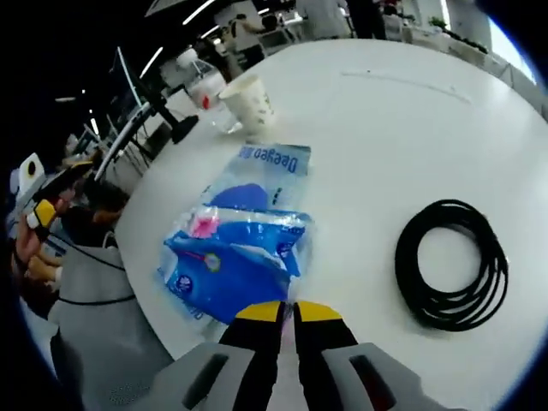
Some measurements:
Query: From the camera, how far is the black monitor stand at x=182, y=128?
A: 0.17 meters
B: 0.26 meters
C: 0.59 meters
D: 0.39 meters
Result: D
Query: how far away is the point at x=300, y=95 from the camera in this shot
A: 0.29 meters
B: 0.14 meters
Result: A
Query: Estimate depth: the point at x=358, y=206.
A: 0.06 meters
B: 0.10 meters
C: 0.15 meters
Result: C
Query: Compute the depth difference, the point at x=291, y=152 minus the point at x=247, y=285.
A: 0.25 meters
B: 0.12 meters
C: 0.06 meters
D: 0.03 meters
Result: C
Query: Taking depth into account, what's the distance between the point at x=291, y=152 and the black monitor stand at x=182, y=128?
A: 0.08 meters
B: 0.82 meters
C: 0.18 meters
D: 0.38 meters
Result: D
Query: Is the separation between the point at x=154, y=282 and the camera under 0.12 meters?
A: Yes
B: No
Result: B
